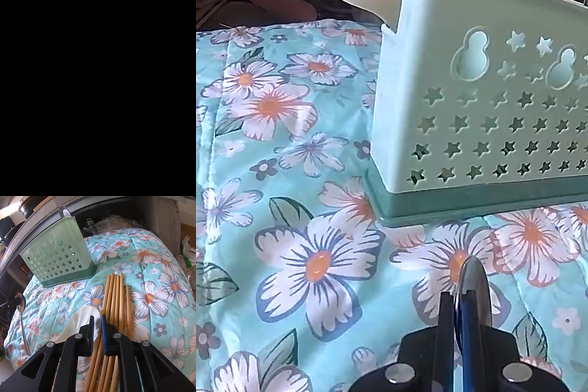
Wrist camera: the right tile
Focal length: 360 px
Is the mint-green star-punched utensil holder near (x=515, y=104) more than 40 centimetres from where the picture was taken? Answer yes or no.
No.
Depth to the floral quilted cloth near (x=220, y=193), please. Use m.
Estimated at 0.205 metres.
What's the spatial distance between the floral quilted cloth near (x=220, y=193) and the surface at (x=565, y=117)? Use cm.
The distance is about 21.9 centimetres.
